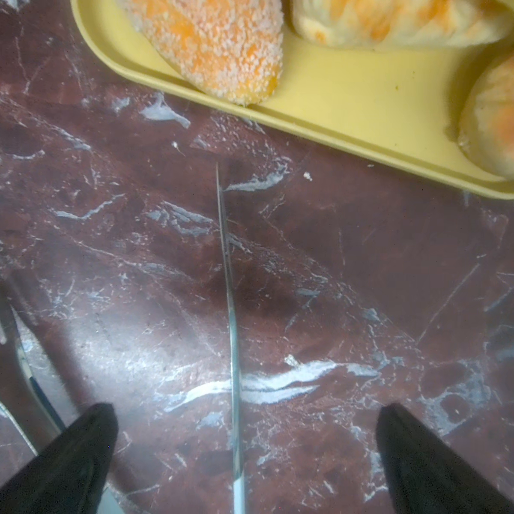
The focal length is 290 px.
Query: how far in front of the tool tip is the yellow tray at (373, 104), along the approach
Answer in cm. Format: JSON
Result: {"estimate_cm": 11.6}
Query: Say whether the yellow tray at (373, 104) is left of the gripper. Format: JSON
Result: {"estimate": false}
